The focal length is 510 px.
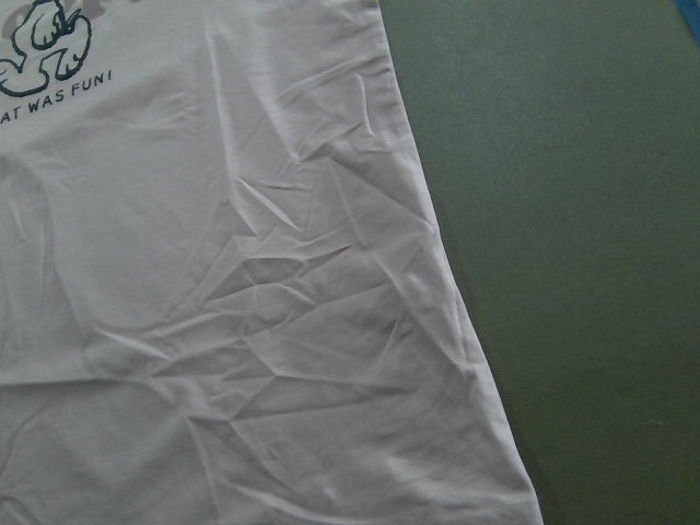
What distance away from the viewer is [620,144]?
25.4cm

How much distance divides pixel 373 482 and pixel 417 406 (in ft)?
0.130

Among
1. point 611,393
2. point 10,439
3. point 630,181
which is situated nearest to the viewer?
point 611,393

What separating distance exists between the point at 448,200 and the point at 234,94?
0.507 ft

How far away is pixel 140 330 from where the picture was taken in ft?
0.927

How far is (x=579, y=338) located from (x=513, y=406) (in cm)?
4.3

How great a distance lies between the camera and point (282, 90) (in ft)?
1.023

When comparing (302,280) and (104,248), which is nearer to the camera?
(302,280)

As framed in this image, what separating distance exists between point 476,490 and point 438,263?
0.105 metres

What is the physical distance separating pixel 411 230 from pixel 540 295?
7.1 cm

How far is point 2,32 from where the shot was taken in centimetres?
39.4

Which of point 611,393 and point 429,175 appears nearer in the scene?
point 611,393

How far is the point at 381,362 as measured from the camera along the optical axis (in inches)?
9.73

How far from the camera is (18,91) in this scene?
14.49 inches

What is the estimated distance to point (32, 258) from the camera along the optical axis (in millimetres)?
316

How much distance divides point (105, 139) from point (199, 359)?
16.8 cm

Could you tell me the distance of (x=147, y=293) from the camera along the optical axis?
28.9cm

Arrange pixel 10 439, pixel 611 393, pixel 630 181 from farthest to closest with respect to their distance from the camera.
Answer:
pixel 10 439
pixel 630 181
pixel 611 393

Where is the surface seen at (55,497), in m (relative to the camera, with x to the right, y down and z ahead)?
(-0.155, 0.124, 0.263)

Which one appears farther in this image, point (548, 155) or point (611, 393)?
point (548, 155)

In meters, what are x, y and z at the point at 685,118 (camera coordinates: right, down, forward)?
(0.166, -0.071, 0.250)

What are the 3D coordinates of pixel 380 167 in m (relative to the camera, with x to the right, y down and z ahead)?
(0.016, -0.051, 0.280)

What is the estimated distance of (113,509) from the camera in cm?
25.4
